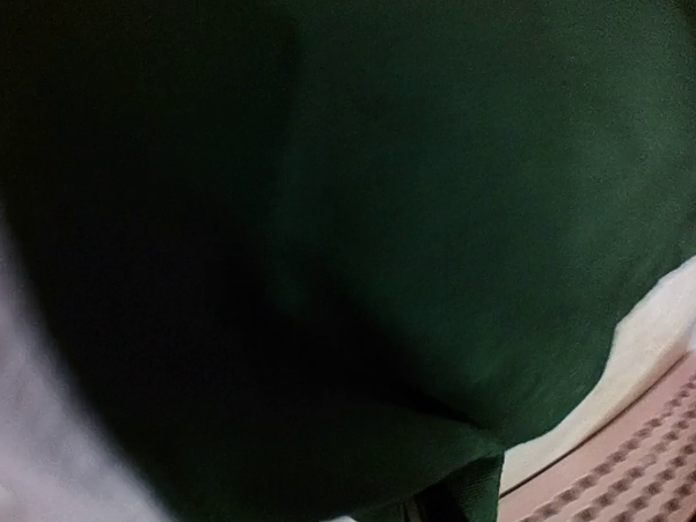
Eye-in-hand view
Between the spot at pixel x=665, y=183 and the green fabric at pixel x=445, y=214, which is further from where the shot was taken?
Probably the spot at pixel x=665, y=183.

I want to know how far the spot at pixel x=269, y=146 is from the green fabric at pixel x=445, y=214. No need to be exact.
Around 0.04 metres.

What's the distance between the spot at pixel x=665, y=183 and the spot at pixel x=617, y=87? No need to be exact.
It comes to 0.05 metres.

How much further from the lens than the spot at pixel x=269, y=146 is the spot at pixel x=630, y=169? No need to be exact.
0.04 metres more distance.

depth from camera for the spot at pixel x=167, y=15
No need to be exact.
Roughly 0.04 metres from the viewpoint.

